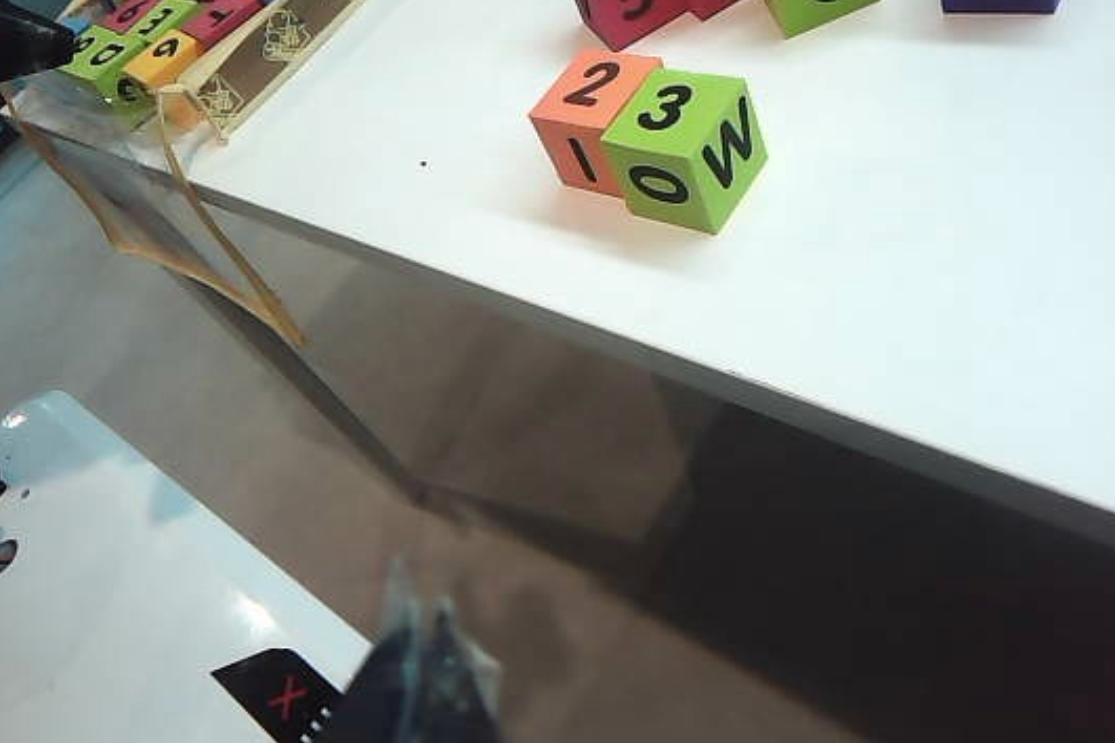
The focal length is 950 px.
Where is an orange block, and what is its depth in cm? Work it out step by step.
Location: (572, 116)
Opposite edges: (566, 184), (606, 52)
Size in pixels = √((606 − 566)² + (184 − 52)²) = 138 px
Physical size ≈ 7.0 cm
Distance = focal length × physical size / size in pixels = 950 × 7.0 / 138 = 48.2 cm
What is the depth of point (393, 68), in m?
0.661
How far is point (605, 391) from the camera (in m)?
1.354
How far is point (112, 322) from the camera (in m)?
1.991
